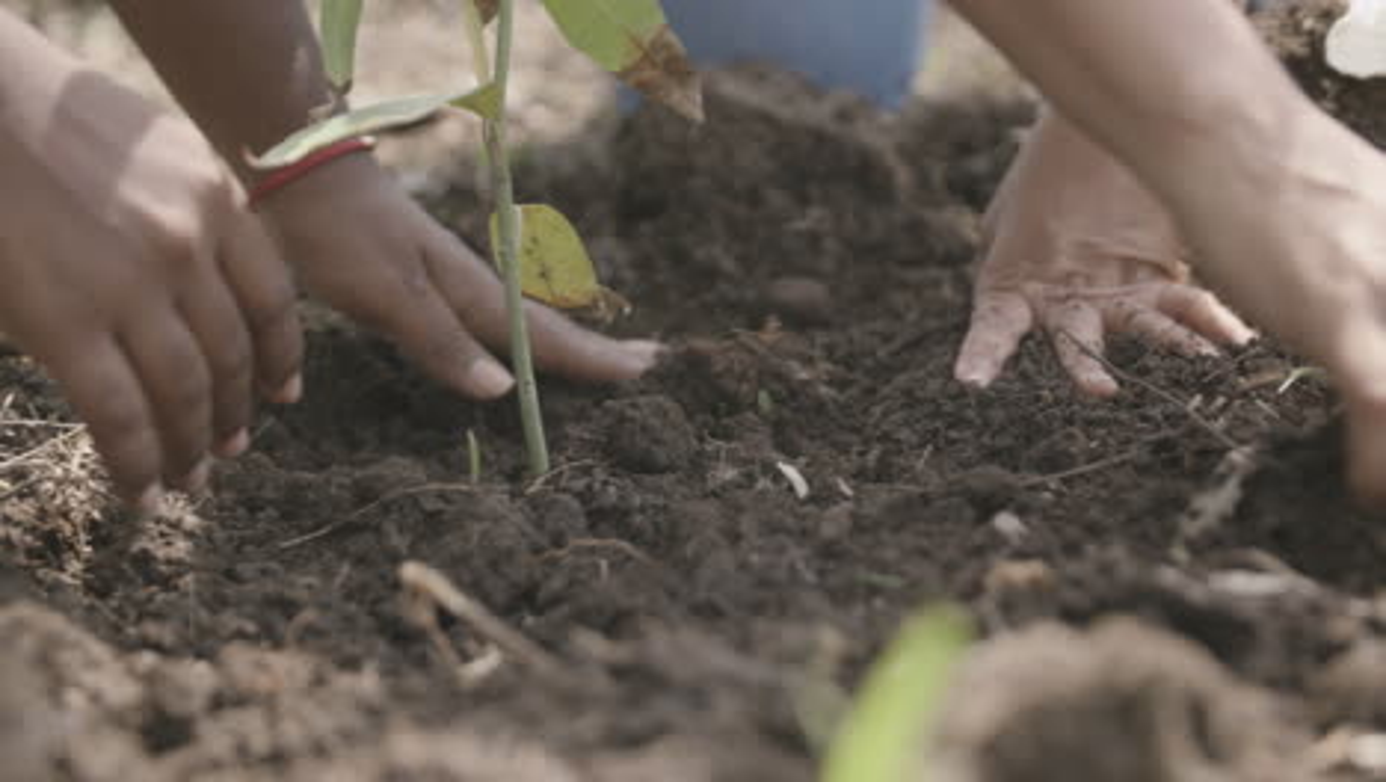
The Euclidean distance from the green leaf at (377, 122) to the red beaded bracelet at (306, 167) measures 18.7 cm.
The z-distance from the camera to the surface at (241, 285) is 76.1 cm.
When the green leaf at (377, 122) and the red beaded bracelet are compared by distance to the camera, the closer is the green leaf.
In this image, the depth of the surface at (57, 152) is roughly 72.4 cm.
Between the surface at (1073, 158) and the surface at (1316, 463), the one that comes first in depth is the surface at (1316, 463).
